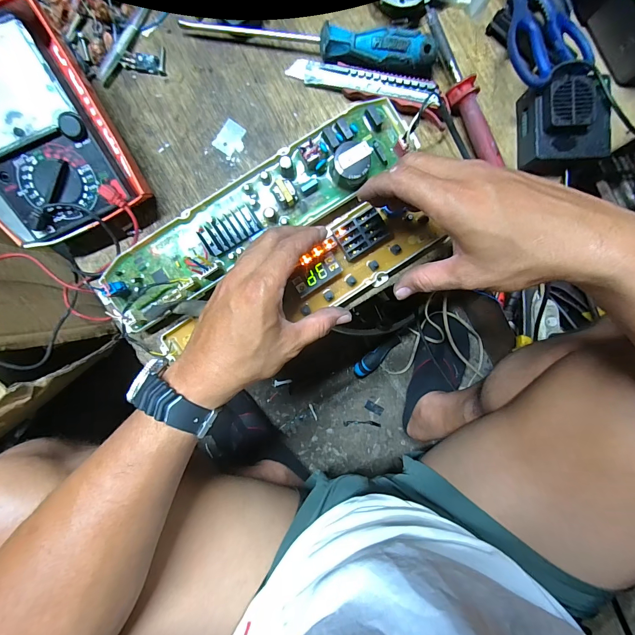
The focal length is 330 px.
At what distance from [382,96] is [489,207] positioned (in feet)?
0.65

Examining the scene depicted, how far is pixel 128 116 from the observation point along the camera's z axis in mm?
338

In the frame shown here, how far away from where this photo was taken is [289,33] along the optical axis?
0.34m

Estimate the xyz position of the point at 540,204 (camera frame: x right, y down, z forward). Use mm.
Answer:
(133, -67, 193)

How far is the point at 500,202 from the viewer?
19.7 cm

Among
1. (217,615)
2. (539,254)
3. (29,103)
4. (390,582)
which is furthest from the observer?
(217,615)

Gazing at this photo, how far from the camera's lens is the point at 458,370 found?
63.9 centimetres

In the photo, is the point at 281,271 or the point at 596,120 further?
the point at 596,120

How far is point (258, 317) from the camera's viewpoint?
240 mm

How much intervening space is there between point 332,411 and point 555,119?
0.57 m

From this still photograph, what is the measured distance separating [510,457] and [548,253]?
228 millimetres

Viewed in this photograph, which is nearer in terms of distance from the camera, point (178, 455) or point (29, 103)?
point (178, 455)

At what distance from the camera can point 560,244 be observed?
189 mm

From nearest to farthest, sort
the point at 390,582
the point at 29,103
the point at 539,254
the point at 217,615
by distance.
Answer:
the point at 539,254, the point at 390,582, the point at 29,103, the point at 217,615

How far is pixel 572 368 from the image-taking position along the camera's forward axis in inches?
11.77

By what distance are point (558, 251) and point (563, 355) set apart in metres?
0.18

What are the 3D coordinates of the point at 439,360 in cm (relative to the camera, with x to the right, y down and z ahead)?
(22.8, 8.2, 61.2)

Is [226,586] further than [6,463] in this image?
Yes

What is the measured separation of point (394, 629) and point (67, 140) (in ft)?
1.50

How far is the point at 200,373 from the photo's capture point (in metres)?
0.24

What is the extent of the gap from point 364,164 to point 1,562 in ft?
1.29

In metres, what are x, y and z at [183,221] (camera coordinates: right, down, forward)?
(-0.132, -0.094, 0.326)

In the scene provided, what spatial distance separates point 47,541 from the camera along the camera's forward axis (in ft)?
0.71
